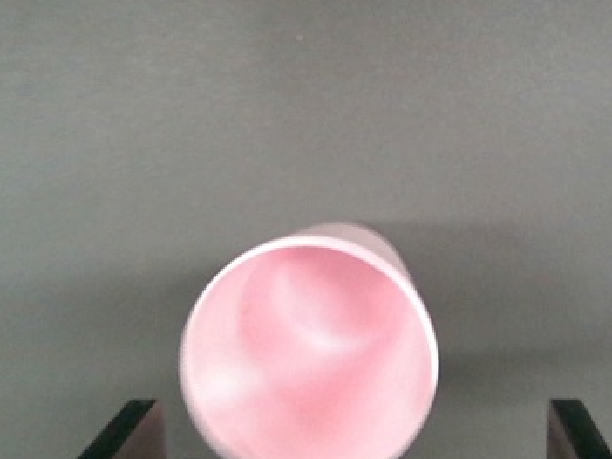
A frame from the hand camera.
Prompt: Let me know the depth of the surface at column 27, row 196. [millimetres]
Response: 299 millimetres

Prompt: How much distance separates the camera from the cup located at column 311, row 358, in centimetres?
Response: 26.4 centimetres

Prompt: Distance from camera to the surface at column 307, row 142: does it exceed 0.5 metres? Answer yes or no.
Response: No

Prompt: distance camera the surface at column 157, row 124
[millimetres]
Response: 285 millimetres

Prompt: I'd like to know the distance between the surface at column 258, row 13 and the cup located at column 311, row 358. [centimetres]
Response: 13.8 centimetres

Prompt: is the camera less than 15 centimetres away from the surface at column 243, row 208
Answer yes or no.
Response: No

